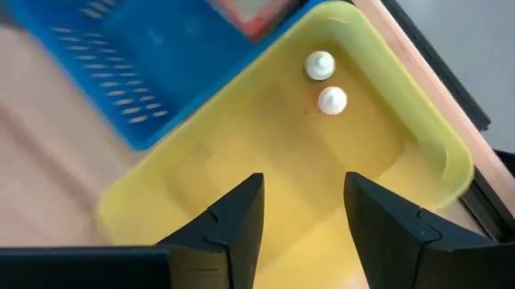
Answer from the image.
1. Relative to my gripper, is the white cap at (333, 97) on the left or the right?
Should be right.
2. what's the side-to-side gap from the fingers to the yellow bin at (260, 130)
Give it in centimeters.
Roughly 2.7 centimeters left.
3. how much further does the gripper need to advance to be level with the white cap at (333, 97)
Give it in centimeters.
7.9 centimeters in the pointing direction.
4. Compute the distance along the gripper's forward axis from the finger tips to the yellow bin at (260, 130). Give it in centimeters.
Approx. 11.2 centimeters.
